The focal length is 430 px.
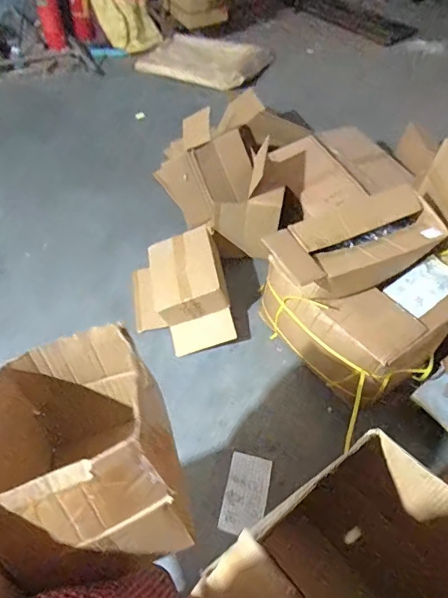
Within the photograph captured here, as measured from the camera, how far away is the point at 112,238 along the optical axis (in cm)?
202.5

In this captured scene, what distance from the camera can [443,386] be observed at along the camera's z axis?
4.472ft

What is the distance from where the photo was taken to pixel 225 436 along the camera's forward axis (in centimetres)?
137.2

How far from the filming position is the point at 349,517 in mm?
725

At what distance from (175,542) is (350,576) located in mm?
301

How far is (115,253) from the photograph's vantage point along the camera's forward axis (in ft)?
6.47

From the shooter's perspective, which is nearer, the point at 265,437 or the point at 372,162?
the point at 265,437

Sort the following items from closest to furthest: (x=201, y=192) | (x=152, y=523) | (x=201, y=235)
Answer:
(x=152, y=523) < (x=201, y=235) < (x=201, y=192)

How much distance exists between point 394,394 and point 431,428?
0.15m

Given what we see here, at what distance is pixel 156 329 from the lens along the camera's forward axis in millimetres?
1525

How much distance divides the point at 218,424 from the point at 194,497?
235 millimetres

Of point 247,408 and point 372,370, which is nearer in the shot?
point 372,370

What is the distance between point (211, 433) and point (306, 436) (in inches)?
12.00

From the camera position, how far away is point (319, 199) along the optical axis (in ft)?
5.44

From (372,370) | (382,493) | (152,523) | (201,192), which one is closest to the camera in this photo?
(152,523)

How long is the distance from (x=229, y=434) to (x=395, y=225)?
83.1cm

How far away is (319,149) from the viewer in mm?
1873

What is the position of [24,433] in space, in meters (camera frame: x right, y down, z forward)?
(-0.381, 0.257, 0.800)

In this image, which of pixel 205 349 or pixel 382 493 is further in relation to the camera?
pixel 205 349

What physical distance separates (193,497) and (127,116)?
200.4cm

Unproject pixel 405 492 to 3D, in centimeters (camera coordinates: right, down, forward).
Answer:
(26.9, 28.7, 64.6)

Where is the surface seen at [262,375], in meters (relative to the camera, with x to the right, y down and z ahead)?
(0.130, 0.262, 1.471)

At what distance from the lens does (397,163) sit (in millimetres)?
1856
